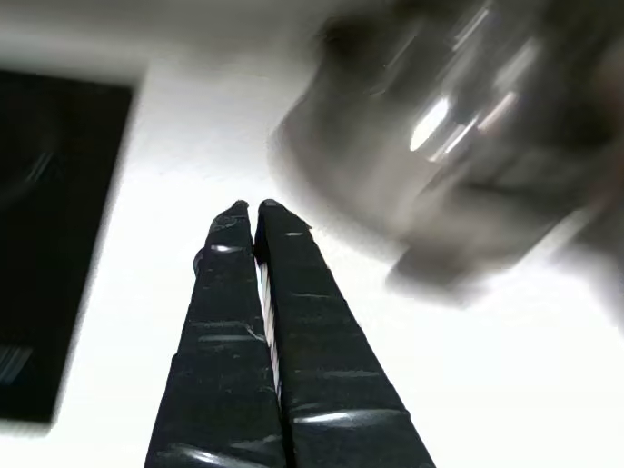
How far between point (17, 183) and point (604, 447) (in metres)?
0.45

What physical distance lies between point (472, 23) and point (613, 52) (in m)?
0.12

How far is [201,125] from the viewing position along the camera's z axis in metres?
0.55

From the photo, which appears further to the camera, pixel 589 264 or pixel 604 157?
pixel 589 264

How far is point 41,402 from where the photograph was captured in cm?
31.2

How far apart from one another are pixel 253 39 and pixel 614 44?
1.141 feet

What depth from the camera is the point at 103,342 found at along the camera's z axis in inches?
13.83

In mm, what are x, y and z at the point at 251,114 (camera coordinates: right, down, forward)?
(-62, -118, 584)

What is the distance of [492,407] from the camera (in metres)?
0.39

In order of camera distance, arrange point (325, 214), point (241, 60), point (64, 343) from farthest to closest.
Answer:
1. point (241, 60)
2. point (325, 214)
3. point (64, 343)

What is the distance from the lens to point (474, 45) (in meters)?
0.59

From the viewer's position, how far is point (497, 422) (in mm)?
385

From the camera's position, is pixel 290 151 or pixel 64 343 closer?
pixel 64 343

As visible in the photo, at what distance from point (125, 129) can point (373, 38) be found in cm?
24.6

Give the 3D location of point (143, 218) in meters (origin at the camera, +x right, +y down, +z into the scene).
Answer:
(-0.131, -0.012, 0.441)

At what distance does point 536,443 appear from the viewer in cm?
38.2

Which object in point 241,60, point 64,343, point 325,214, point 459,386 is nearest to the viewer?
point 64,343

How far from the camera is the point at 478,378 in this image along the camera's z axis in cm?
40.7

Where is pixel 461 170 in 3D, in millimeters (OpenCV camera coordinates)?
(100, -43, 425)

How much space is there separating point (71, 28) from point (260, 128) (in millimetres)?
252

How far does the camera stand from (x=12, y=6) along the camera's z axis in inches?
23.75

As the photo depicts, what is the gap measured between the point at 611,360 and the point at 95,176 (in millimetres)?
411

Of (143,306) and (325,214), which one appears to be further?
(325,214)
